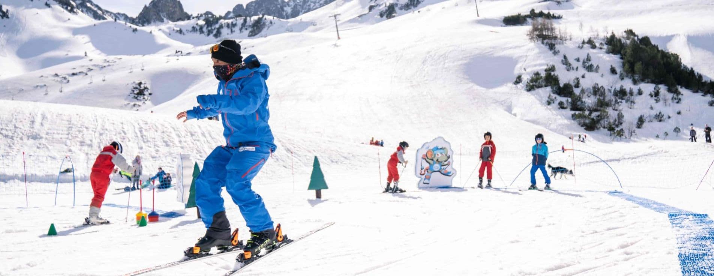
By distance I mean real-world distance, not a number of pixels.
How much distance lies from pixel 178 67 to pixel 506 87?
118 ft

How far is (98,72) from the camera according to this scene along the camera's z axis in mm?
55062

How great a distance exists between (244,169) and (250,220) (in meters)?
0.55

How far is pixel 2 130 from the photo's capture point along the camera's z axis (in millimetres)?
17938

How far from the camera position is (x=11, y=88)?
1887 inches

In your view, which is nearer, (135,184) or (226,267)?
(226,267)

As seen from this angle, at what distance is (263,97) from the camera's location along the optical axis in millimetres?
4352

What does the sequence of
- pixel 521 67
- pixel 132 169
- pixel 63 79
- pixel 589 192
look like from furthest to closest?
pixel 63 79, pixel 521 67, pixel 589 192, pixel 132 169

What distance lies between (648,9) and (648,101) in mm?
34984

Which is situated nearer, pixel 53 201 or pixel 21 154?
pixel 53 201

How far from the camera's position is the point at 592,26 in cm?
5494

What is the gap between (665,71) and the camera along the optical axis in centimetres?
3612

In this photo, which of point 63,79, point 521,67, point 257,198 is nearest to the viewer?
point 257,198

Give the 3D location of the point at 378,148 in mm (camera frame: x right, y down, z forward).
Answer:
(1087, 544, 23484)

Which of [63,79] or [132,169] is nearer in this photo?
[132,169]

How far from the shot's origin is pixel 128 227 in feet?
26.8

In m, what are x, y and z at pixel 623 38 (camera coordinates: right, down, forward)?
(25.14, -9.36, 44.44)

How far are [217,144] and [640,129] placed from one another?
2650 centimetres

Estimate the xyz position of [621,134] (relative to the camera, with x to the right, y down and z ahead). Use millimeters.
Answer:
(16732, -214, 29781)

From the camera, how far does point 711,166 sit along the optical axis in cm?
1683

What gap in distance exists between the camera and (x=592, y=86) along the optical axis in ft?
116

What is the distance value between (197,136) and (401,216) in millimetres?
14714

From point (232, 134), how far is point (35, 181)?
49.5ft
